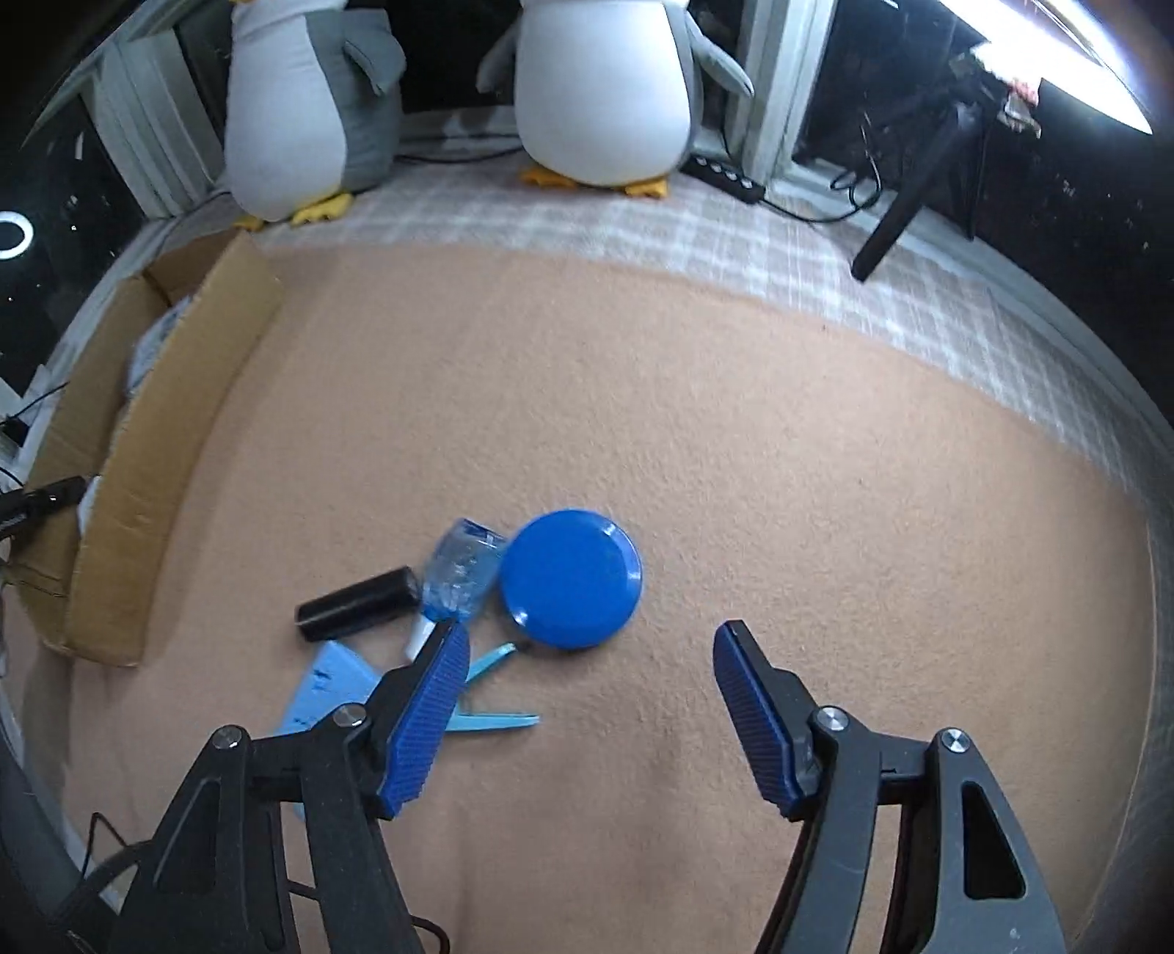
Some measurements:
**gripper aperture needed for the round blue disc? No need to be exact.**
Around 5 centimetres, I'd say.

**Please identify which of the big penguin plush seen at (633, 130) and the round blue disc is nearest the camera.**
It's the round blue disc.

